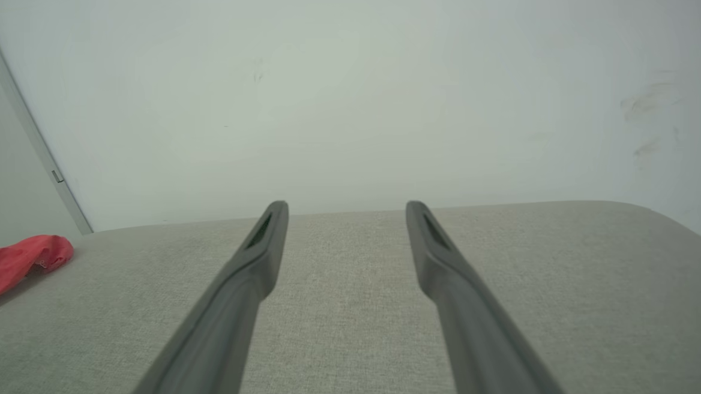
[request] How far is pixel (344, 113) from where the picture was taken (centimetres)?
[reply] About 61.5 cm
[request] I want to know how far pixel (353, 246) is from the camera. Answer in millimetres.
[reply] About 400 mm
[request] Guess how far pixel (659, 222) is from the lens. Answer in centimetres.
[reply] About 38.6 cm
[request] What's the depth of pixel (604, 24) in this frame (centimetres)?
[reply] About 49.2 cm
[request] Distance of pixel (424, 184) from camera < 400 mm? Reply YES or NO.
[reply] NO
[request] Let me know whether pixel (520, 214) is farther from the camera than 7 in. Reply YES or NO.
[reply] YES
